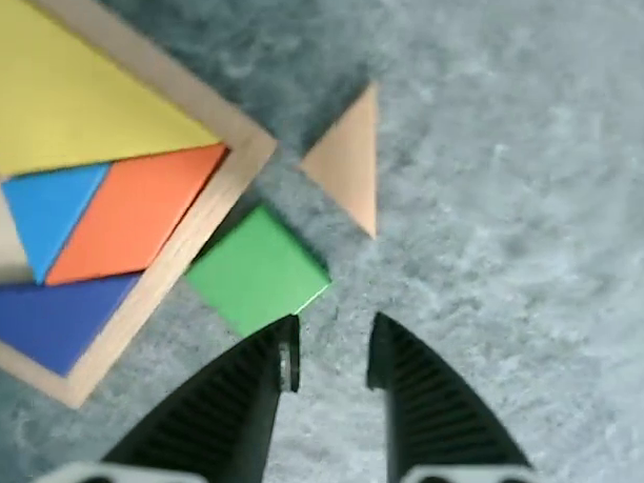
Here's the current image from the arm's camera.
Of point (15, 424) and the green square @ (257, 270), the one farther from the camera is point (15, 424).
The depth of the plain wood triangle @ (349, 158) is 14.6 cm.
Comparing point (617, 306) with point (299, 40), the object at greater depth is point (617, 306).
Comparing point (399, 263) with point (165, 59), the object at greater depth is point (399, 263).
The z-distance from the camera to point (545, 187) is 15.9 cm.
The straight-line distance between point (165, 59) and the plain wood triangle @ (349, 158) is 6.1 cm.
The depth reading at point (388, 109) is 15.2 cm.
